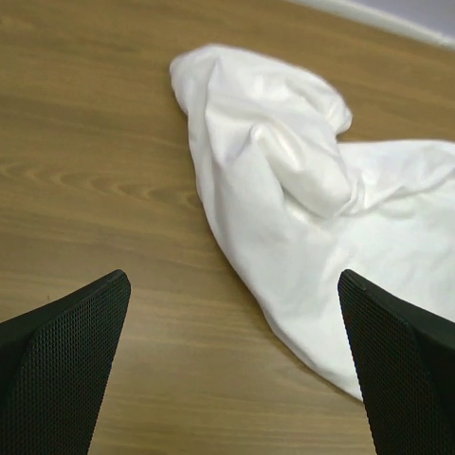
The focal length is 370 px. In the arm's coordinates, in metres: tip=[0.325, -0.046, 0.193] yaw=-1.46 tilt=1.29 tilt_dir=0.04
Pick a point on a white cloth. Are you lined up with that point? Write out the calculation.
White cloth: at (439, 222)
Spot straight below the gripper: (188, 336)
Offset right in the image ≈ 0.266 m
Offset up in the image ≈ 0.128 m
Image right, in the arm's axes = (cos(yaw), sin(yaw)) = (cos(-1.46), sin(-1.46)) = (0.111, -0.994)
Image up, in the arm's axes = (-sin(yaw), cos(yaw)) = (0.994, 0.111)
Move = offset right * image right + offset up * image up = 0.266 * (0.111, -0.994) + 0.128 * (0.994, 0.111) = (0.157, -0.250) m
New position = tip + move = (0.325, -0.046) + (0.157, -0.250) = (0.482, -0.296) m
Distance to move = sqrt(0.157^2 + (-0.250)^2) = 0.295 m
Lined up (within 0.02 m)? 0.295 >= 0.02, so no
